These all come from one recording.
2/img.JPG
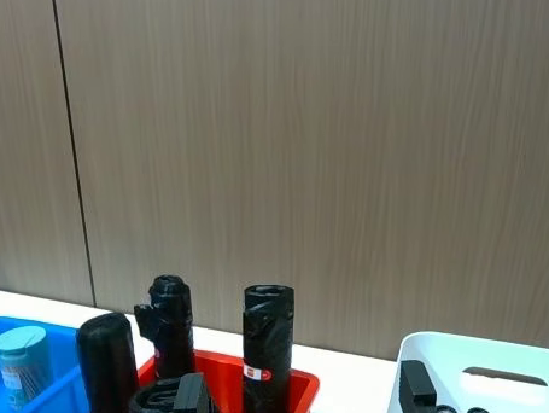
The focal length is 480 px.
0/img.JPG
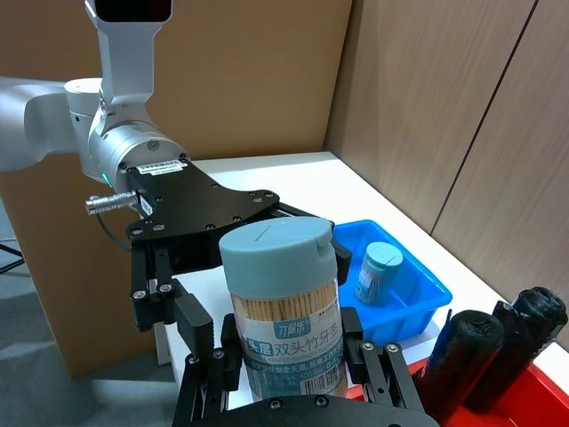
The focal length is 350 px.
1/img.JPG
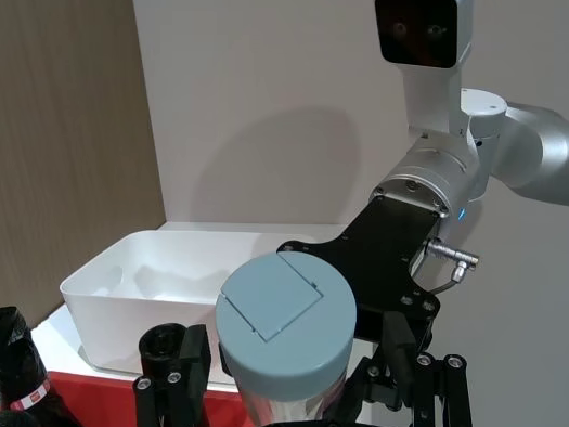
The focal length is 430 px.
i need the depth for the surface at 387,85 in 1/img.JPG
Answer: roughly 83.6 centimeters
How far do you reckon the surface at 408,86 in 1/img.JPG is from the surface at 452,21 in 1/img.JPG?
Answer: roughly 5.9 centimeters
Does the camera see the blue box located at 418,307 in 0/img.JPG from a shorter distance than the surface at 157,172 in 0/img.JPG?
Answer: no
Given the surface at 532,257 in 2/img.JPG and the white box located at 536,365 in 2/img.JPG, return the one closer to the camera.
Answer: the white box located at 536,365 in 2/img.JPG
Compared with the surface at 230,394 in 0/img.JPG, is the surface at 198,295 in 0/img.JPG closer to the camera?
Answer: no
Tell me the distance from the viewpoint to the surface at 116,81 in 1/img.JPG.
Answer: roughly 82.3 centimeters
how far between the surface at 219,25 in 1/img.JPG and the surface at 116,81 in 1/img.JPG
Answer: roughly 23.5 centimeters
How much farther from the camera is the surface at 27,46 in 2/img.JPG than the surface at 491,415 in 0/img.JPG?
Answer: 28.1 centimeters
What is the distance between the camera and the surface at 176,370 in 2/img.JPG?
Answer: roughly 45.6 centimeters
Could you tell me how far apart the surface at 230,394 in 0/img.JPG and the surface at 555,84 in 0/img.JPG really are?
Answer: roughly 54.7 centimeters
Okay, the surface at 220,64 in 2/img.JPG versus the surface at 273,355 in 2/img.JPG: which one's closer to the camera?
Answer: the surface at 273,355 in 2/img.JPG
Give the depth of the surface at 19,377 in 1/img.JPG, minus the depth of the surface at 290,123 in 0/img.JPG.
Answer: -49.8 centimeters
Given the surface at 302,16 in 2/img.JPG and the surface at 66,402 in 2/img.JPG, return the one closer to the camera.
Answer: the surface at 66,402 in 2/img.JPG
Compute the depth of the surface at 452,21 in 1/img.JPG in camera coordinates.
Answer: roughly 19.5 centimeters
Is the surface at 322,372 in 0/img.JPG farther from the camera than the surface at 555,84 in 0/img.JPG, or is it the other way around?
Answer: the surface at 555,84 in 0/img.JPG
